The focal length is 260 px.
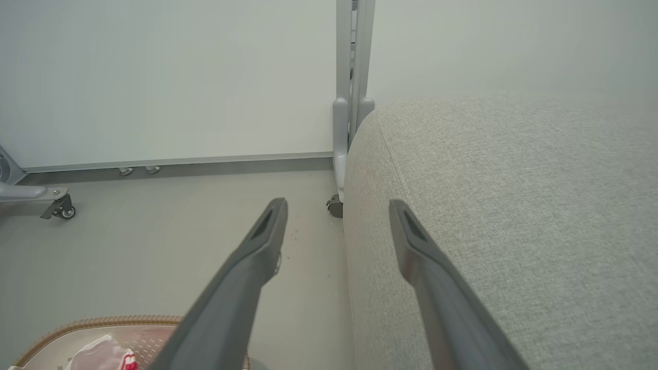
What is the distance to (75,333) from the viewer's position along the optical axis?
0.311 m

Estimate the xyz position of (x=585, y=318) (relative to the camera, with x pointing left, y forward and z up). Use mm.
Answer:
(-140, 132, -72)

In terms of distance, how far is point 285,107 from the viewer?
65.2cm

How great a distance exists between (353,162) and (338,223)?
281mm

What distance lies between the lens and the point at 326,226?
62.7 centimetres

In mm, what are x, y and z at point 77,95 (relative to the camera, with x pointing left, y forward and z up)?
(608, 588, 217)

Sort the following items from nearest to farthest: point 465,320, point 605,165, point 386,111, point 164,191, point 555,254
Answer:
1. point 465,320
2. point 555,254
3. point 605,165
4. point 386,111
5. point 164,191

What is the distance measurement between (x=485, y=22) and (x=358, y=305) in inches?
25.40

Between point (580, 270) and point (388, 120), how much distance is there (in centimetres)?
25.3

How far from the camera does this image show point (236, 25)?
1.736 feet

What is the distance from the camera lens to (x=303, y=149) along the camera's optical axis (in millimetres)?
737

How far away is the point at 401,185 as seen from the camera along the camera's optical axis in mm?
254

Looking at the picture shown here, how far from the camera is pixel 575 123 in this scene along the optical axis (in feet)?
0.890

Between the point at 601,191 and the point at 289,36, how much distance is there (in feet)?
1.873

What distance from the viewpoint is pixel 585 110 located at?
29.7 centimetres

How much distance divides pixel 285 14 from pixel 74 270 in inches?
28.58

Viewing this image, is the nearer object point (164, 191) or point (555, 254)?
point (555, 254)

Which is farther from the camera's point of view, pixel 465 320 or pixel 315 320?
pixel 315 320

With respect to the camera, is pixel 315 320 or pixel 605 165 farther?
pixel 315 320

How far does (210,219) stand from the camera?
65.0cm

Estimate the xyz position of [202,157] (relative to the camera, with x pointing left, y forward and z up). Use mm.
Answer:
(363, 729, 79)

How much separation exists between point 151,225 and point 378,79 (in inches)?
26.60

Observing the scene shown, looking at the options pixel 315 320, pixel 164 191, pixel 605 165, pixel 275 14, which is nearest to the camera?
pixel 605 165
